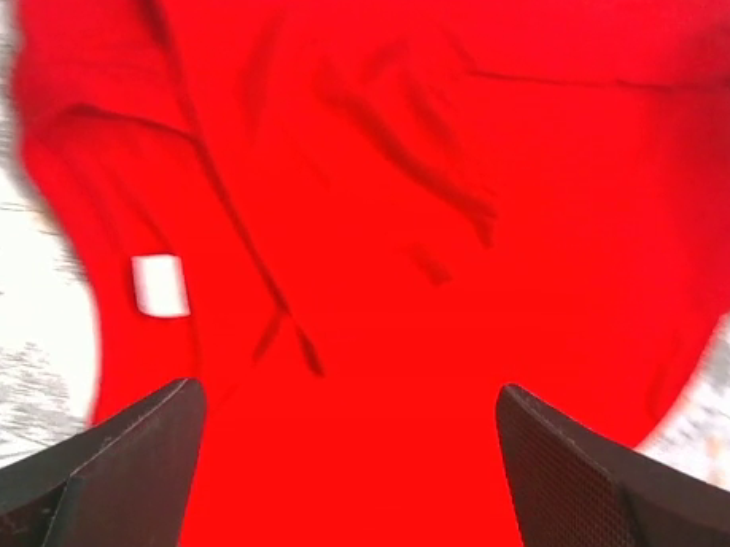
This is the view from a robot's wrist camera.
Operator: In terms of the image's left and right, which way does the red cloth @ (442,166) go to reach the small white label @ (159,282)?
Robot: Left.
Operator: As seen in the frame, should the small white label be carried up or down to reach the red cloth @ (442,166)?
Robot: Up.
